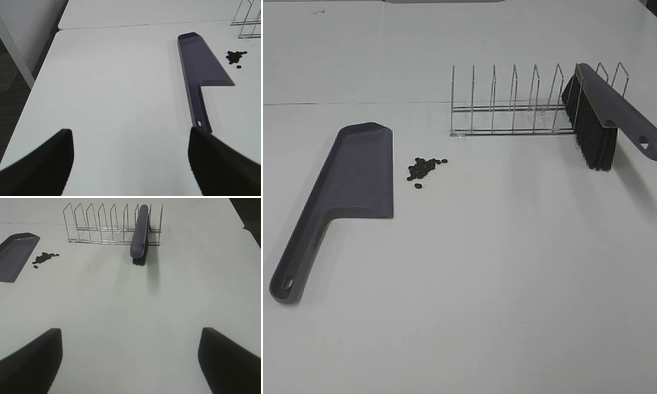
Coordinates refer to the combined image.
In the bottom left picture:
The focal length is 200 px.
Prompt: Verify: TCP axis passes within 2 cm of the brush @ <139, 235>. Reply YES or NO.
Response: NO.

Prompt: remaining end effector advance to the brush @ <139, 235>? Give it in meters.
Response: 0.373 m.

